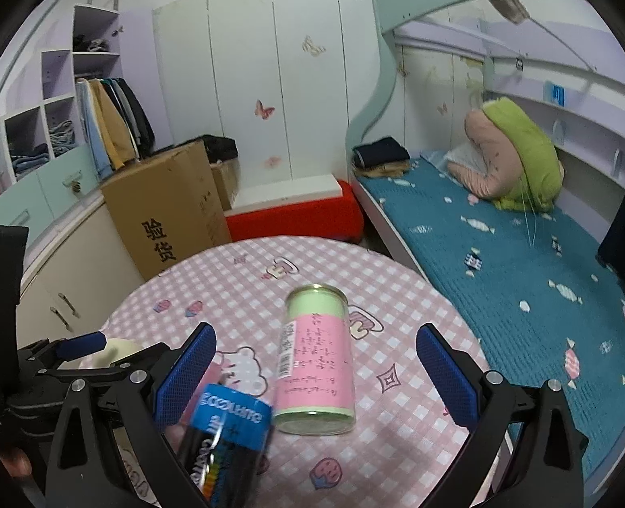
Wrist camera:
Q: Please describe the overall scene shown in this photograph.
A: The photograph shows a bedroom with pale walls decorated with butterflies, a bed with teal bedding, and open shelves holding clothes. In the foreground, a gripper's two jaws extend over a round table with a pink checked covering, on which a pink and green can stands near a dark package with a blue top. A large cardboard box sits behind the table on the left.
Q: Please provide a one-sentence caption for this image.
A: A gripper reaches towards a pink and green can on a checked tablecloth in a bedroom.
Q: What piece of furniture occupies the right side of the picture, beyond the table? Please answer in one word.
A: Bed
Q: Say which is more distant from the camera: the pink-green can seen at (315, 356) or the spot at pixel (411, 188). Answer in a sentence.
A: In this photo, of the pink-green can seen at (315, 356) and the spot at pixel (411, 188), the more distant one is the spot at pixel (411, 188).
